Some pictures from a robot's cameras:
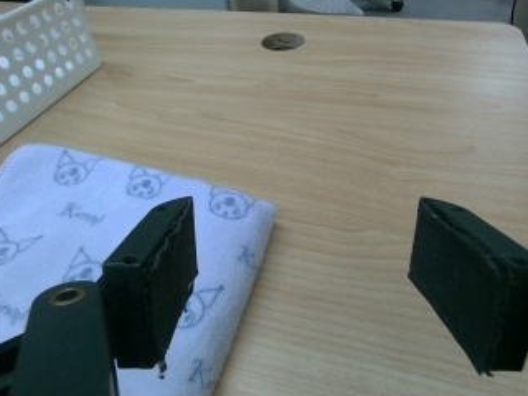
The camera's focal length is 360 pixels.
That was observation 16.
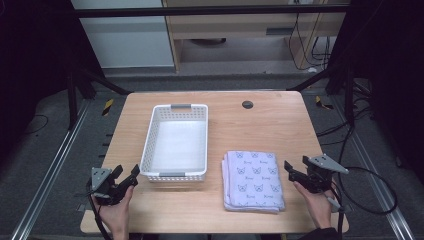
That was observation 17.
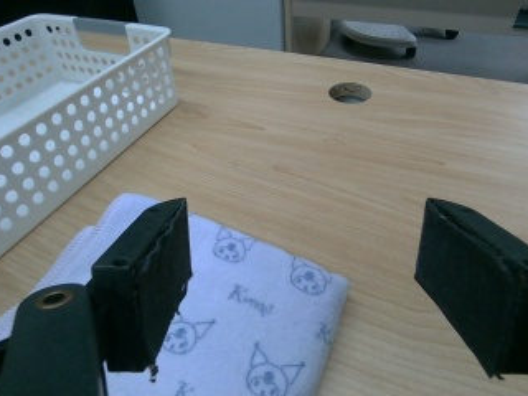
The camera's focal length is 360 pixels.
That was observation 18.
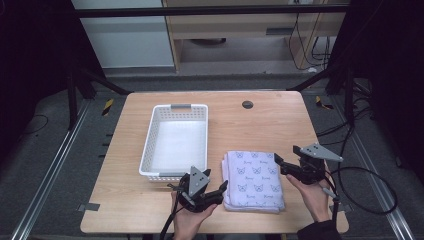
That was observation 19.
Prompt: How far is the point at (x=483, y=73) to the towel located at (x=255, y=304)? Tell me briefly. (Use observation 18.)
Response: approx 180.6 cm

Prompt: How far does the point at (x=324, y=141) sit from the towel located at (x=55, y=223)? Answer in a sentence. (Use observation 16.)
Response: My estimate is 18.3 cm.

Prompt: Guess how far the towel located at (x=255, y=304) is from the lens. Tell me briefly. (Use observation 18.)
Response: Somewhere near 20.1 cm.

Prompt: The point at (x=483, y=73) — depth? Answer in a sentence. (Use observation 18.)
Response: The depth is 157.8 cm.

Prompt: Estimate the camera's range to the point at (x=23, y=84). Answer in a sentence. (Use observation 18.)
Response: It's 44.2 cm away.

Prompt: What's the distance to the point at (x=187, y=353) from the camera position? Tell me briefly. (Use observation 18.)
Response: Maybe 18.5 cm.

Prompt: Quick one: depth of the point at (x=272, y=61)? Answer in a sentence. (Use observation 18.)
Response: I'd say 48.8 cm.

